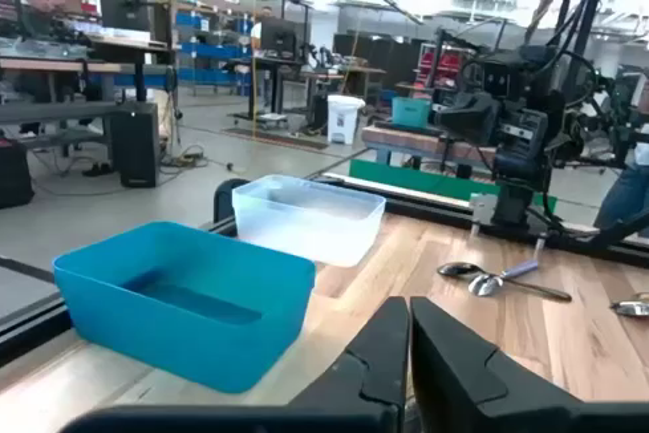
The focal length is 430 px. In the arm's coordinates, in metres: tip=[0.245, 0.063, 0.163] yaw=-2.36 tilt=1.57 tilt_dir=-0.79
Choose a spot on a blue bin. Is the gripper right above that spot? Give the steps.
Blue bin: at (186, 298)
Spot straight below the gripper: below the image
Error right in the image ~ -0.179 m
Error up in the image ~ 0.293 m
Image right, in the arm's axes = (cos(yaw), sin(yaw)) = (cos(-2.36), sin(-2.36)) = (-0.710, -0.704)
Image up, in the arm's axes = (-sin(yaw), cos(yaw)) = (0.704, -0.710)
Move = error right * image right + error up * image up = -0.179 * (-0.710, -0.704) + 0.293 * (0.704, -0.710) = (0.333, -0.082) m
New position = tip + move = (0.245, 0.063) + (0.333, -0.082) = (0.578, -0.019) m
Length of the move = sqrt(0.333**2 + (-0.082)**2) = 0.343 m
Lined up (within 0.02 m)? 0.343 >= 0.02, so no
